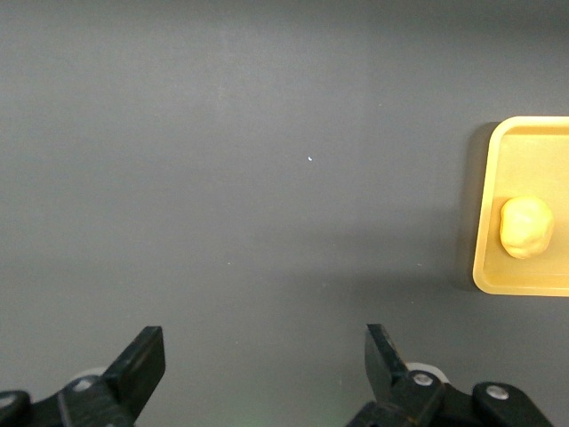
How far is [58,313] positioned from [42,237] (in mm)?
138

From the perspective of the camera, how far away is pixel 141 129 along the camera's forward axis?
0.530m

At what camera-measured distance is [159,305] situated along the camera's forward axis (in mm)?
588

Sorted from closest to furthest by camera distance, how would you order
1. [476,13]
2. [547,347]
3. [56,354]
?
[476,13]
[547,347]
[56,354]

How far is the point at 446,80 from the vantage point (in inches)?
19.30

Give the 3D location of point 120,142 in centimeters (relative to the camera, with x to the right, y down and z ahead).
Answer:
(-26.1, -11.7, 53.6)

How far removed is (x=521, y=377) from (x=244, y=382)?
1.550 ft

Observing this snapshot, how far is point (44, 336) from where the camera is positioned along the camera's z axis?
614 millimetres

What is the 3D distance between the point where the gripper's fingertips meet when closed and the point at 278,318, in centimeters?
42.9

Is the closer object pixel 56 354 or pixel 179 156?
pixel 179 156

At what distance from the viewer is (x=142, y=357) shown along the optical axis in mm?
129

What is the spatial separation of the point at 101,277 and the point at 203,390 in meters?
0.268

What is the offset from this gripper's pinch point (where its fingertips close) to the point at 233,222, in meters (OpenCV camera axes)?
(-0.076, -0.053, 0.387)

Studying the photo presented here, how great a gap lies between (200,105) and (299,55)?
16.3 centimetres

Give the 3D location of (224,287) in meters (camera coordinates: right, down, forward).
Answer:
(-0.105, 0.117, 0.574)

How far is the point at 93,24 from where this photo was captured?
50.4cm

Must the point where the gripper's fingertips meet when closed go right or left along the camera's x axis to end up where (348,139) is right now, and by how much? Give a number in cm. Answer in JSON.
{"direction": "right", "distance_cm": 10.1}

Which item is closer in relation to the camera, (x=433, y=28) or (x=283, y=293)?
(x=433, y=28)

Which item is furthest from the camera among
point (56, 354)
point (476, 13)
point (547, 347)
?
point (56, 354)

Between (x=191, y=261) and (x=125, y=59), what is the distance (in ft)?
1.070

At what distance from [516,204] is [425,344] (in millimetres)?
266

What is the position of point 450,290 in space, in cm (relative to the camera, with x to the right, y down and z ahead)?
(26.3, 11.8, 55.2)

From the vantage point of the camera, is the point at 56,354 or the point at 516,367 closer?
the point at 516,367

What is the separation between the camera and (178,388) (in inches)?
24.35

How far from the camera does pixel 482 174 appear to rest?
513 millimetres

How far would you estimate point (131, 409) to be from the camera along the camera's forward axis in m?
0.122

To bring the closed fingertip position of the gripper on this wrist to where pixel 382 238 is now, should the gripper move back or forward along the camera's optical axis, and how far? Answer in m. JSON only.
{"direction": "forward", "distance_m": 0.378}
